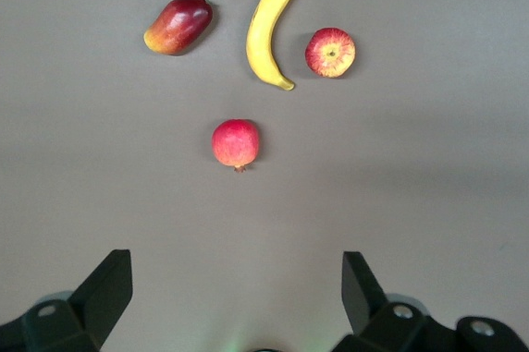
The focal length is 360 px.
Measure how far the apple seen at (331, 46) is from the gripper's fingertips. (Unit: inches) approximately 16.4 inches
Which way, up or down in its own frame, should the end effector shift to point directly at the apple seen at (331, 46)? up
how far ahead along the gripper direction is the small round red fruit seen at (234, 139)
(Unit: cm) approximately 40.3 centimetres
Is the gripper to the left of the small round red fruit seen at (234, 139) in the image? no
